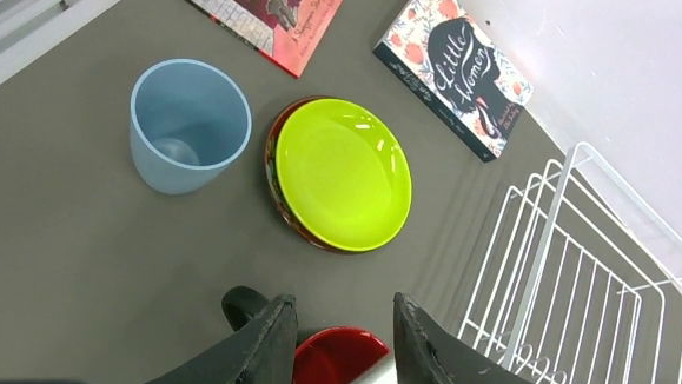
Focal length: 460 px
Is the pale blue cup inside 6 inches of the manipulator's finger tips? Return JSON.
Answer: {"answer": false}
sideways move needed to align with the red-rimmed plate at (273,181) (inches)? Return JSON. Positive means right.
Answer: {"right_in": -2.4}
How far sideways must you move the gripper to be aligned with the mug (inches)? Return JSON. Use signs: + is right.
Answer: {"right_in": -0.5}
After going 7 inches forward, am I still short of the lime-green plate at (344,173)? Return JSON.
Answer: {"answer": true}
How far should the end effector advance along its axis to be level with the red-rimmed plate at (273,181) (inches)? Return JSON.
Answer: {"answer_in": 8.6}
